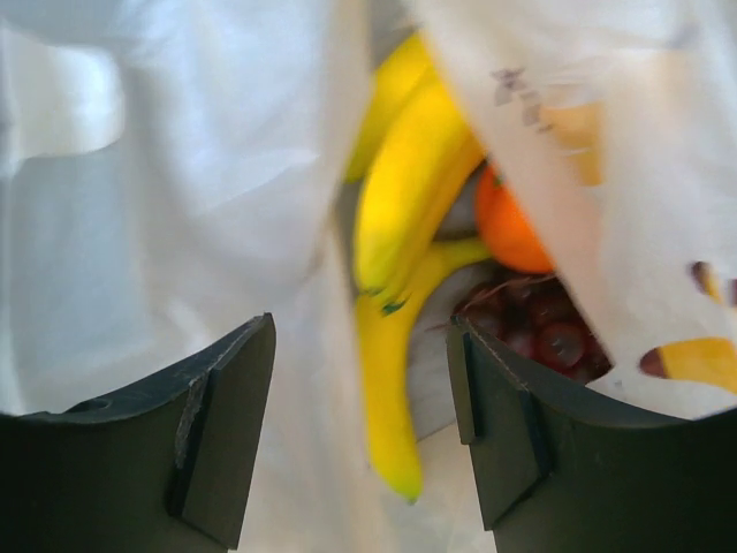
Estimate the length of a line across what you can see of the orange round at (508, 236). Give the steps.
Actual span ~ 5.4 cm
Edges: (478, 184), (529, 272)
Apparent span = sqrt((529 - 478)**2 + (272 - 184)**2) = 102 px
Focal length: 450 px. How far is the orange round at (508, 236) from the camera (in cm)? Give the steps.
Depth = focal length * actual span / apparent span = 450 * 5.4 / 102 = 23.8 cm
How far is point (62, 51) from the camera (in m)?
0.16
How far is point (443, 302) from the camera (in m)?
0.26
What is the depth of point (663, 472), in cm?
4.9
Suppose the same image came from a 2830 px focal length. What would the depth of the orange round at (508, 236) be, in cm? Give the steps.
Depth = focal length * actual span / apparent span = 2830 * 5.4 / 102 = 149.8 cm
